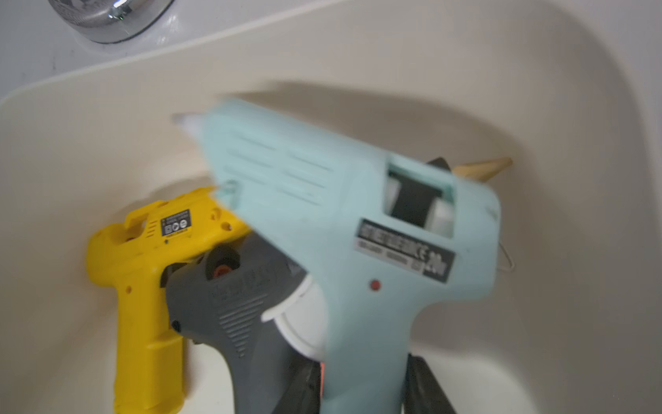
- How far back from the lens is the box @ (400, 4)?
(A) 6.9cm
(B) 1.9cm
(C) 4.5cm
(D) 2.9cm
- A
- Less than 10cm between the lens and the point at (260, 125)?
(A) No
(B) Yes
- B
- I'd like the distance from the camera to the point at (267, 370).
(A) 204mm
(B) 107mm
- B
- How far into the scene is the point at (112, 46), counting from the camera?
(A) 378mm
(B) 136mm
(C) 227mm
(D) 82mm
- C
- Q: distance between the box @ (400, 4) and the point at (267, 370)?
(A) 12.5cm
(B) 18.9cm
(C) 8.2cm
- A
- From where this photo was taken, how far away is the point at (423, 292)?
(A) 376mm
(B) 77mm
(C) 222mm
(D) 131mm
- B
